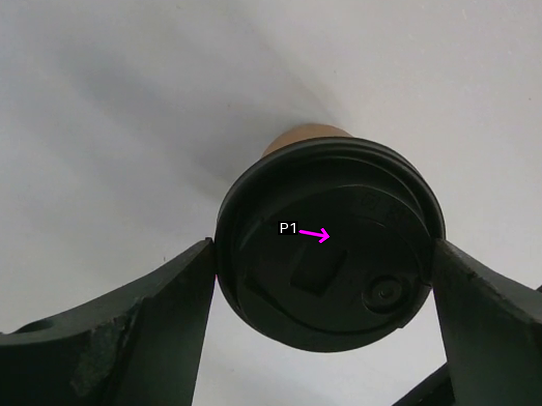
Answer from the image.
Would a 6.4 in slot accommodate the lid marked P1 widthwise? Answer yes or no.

Yes

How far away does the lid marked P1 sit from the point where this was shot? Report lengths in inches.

About 5 in

